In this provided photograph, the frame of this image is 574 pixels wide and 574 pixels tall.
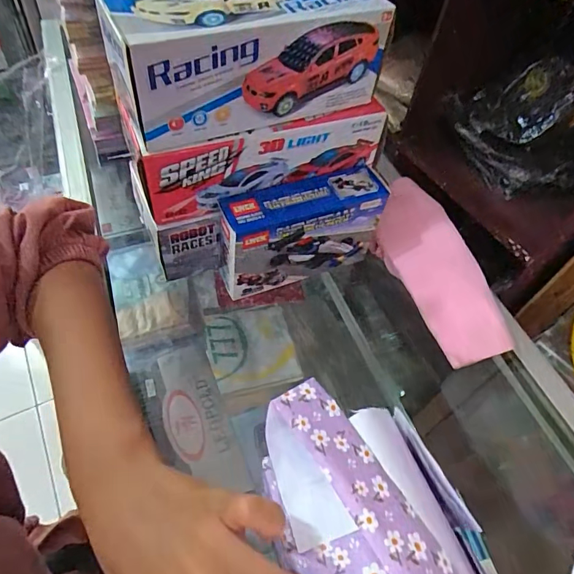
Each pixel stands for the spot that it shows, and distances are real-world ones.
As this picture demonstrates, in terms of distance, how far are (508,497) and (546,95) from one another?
69.1cm

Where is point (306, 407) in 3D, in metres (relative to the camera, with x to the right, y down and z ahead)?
(0.010, 0.062, 0.232)

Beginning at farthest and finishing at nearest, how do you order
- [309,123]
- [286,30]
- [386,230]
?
[386,230]
[309,123]
[286,30]

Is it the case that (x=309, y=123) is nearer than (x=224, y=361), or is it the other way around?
(x=309, y=123)

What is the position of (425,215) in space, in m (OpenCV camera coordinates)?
(0.144, -0.075, 0.463)

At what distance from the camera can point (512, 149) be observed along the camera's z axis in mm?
732

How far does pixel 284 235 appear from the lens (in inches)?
14.38

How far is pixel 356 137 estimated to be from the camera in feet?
1.226

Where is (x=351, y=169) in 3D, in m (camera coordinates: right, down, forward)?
(0.058, -0.107, 0.397)

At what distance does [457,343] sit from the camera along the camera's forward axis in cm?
38.7

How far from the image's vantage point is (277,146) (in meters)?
0.347

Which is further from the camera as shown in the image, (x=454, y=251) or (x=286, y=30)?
(x=454, y=251)

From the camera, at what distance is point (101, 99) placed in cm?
45.0

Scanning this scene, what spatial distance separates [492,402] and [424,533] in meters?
0.710

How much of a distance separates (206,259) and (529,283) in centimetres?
54.3

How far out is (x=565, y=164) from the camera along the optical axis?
71.1cm

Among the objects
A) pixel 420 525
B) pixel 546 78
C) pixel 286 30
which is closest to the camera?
pixel 420 525

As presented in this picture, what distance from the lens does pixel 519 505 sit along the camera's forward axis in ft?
2.650

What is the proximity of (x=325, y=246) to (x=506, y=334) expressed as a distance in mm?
175

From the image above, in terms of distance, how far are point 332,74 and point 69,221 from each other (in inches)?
9.18

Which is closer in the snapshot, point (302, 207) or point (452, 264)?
point (302, 207)

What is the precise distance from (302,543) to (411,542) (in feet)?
0.170

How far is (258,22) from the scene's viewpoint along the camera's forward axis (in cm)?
27.2
